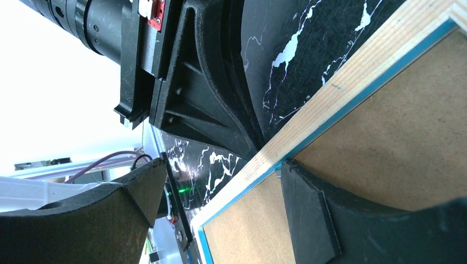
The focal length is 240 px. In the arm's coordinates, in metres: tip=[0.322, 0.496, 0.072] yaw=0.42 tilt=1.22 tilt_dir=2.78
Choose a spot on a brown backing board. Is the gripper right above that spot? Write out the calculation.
Brown backing board: pixel (390, 154)
Where the gripper would land: (269, 155)
Offset right in the image ≈ 0.078 m
Offset up in the image ≈ 0.017 m
Image right, in the arm's axes = (cos(yaw), sin(yaw)) = (cos(0.42), sin(0.42)) = (0.913, 0.408)
Image up, in the arm's axes = (-sin(yaw), cos(yaw)) = (-0.408, 0.913)
Move = offset right × image right + offset up × image up = 0.078 × (0.913, 0.408) + 0.017 × (-0.408, 0.913) = (0.064, 0.047) m
Goal = tip + move = (0.322, 0.496) + (0.064, 0.047) = (0.386, 0.543) m
Distance to move = √(0.064² + 0.047²) = 0.079 m
Lined up (within 0.02 m)? 0.079 ≥ 0.02, so no
